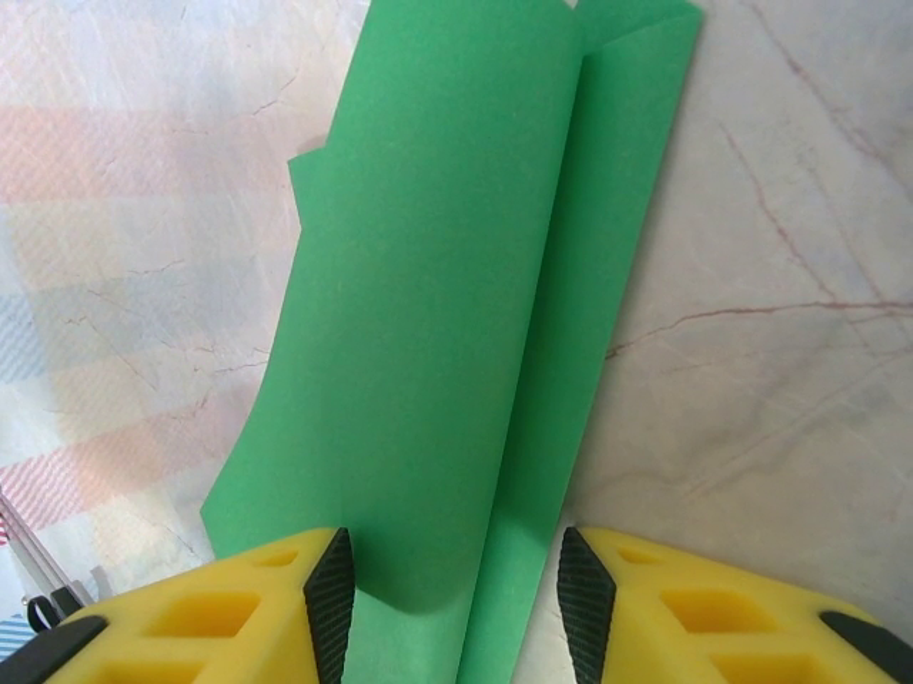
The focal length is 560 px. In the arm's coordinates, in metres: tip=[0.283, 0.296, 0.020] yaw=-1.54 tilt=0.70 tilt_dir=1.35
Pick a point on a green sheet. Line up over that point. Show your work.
Green sheet: at (401, 374)
Where the gripper would land: (458, 555)
Offset right in the image ≈ -0.003 m
Offset up in the image ≈ 0.034 m
Image right, in the arm's axes = (cos(yaw), sin(yaw)) = (cos(-1.54), sin(-1.54)) = (0.031, -1.000)
Image up, in the arm's axes = (-sin(yaw), cos(yaw)) = (1.000, 0.031)
Move = offset right × image right + offset up × image up = -0.003 × (0.031, -1.000) + 0.034 × (1.000, 0.031) = (0.034, 0.004) m
Target = tip + move = (0.283, 0.296) + (0.034, 0.004) = (0.317, 0.300) m
Length of the move = √(0.034² + 0.004²) = 0.034 m
Already lined up (within 0.02 m)? 0.034 ≥ 0.02, so no
